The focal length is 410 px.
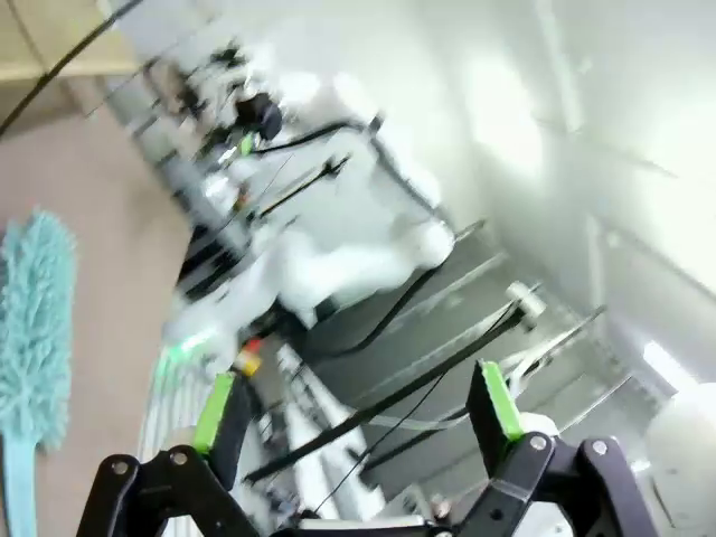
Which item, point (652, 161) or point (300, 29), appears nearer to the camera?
point (652, 161)

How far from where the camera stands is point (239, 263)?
6.870 feet

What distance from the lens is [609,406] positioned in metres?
2.496

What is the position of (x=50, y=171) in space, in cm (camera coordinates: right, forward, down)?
(-49.0, 49.9, -16.4)

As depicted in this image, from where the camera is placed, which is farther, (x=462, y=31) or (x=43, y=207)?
(x=462, y=31)

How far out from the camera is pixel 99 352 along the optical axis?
1.471 ft

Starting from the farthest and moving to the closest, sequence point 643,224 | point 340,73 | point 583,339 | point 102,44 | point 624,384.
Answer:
1. point 340,73
2. point 583,339
3. point 624,384
4. point 643,224
5. point 102,44

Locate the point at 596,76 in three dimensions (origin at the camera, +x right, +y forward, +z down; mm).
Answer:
(1212, 1652, -1012)

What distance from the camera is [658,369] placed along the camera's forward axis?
2343mm

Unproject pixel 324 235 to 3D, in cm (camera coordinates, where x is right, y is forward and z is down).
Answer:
(-31.9, 377.0, -36.8)

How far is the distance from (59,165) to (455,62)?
3.217 m

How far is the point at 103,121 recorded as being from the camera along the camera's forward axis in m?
0.758

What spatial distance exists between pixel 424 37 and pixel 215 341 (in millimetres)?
3383

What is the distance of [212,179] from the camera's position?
1.915m

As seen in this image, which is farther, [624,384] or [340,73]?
[340,73]

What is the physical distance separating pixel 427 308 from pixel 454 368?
0.817 m

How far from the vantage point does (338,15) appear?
3.024 metres

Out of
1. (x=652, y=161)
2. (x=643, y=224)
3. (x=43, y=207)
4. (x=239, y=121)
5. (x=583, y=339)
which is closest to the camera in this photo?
(x=43, y=207)

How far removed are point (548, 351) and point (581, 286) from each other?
24.63 inches

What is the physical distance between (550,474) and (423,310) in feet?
12.788

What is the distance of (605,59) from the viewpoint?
1512 millimetres

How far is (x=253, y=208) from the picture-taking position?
2552mm

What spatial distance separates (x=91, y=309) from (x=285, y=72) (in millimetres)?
3291
